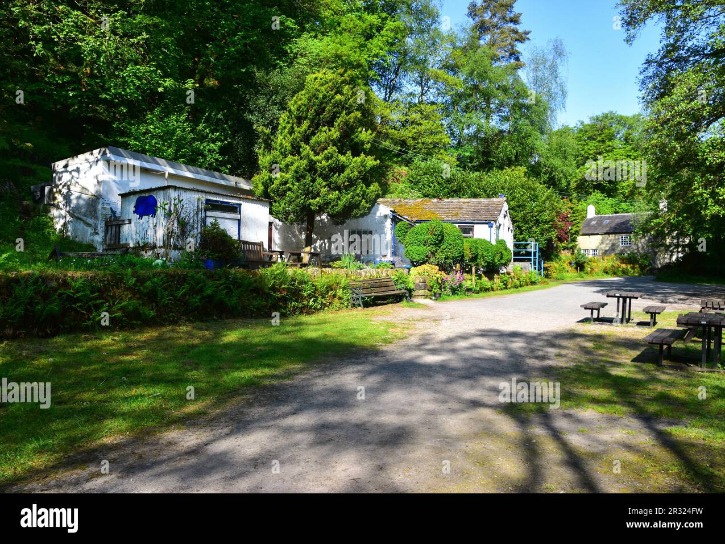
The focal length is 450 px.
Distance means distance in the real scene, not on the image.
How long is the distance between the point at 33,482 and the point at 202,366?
12.9ft

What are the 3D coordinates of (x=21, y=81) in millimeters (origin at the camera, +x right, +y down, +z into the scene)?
(-17423, -9758, 23108)

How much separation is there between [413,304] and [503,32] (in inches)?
1960

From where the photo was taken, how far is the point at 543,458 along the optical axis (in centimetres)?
440

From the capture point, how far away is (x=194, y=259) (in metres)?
14.5

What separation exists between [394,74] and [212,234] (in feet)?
129

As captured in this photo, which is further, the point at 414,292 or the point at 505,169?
the point at 505,169

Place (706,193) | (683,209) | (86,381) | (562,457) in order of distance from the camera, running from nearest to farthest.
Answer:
(562,457) → (86,381) → (706,193) → (683,209)

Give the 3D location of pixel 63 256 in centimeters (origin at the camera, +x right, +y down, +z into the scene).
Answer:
(-983, -51, 1485)

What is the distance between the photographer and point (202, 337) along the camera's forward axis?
33.4 ft

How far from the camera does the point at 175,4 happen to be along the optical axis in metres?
30.3

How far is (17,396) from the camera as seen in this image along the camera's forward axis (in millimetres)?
6104

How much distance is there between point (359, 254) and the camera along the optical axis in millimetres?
31343

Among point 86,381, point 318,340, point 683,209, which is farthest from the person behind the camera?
point 683,209

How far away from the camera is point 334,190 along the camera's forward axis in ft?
84.7

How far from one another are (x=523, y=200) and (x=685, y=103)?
21009mm

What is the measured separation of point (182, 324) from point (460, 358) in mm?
6798

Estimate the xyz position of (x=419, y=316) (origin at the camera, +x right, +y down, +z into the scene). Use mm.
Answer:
(1843, 1447, 14668)

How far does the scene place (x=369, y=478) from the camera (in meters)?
3.91

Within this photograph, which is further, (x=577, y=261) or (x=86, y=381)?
(x=577, y=261)

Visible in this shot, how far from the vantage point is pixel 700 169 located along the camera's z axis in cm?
1793

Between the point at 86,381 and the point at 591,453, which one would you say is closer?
the point at 591,453

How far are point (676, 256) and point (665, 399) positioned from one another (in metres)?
44.0
